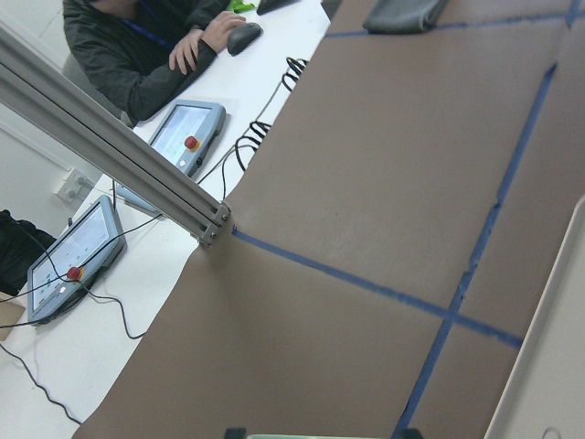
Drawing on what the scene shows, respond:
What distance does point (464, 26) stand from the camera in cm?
60.6

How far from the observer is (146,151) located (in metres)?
0.543

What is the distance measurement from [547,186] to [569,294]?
118 millimetres

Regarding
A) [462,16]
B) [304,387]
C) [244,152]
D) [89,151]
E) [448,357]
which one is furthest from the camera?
[244,152]

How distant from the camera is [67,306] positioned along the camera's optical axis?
38.73 inches

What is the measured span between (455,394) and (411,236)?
173 mm

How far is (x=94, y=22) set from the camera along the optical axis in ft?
3.955

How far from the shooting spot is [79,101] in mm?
474

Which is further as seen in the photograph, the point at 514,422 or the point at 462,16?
the point at 462,16

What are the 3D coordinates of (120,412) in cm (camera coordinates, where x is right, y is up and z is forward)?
(-23.9, -26.4, 58.6)

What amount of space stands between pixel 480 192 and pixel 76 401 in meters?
0.800

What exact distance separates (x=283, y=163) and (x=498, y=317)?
0.385 meters

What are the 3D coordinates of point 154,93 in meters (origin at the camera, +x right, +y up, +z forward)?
(-0.388, 0.358, 1.187)

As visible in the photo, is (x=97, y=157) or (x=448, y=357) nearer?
(x=448, y=357)

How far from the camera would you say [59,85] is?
45.7 cm

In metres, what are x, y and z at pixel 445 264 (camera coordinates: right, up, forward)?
(0.161, -0.045, 0.448)

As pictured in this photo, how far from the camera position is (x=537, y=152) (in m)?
0.456

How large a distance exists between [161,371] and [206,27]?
988mm

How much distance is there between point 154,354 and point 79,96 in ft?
1.174

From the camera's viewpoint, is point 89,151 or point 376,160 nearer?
point 89,151

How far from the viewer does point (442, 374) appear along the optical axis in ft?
1.304

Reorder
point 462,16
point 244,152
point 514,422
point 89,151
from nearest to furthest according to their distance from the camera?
point 514,422
point 89,151
point 462,16
point 244,152

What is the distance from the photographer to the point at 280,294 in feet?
1.786
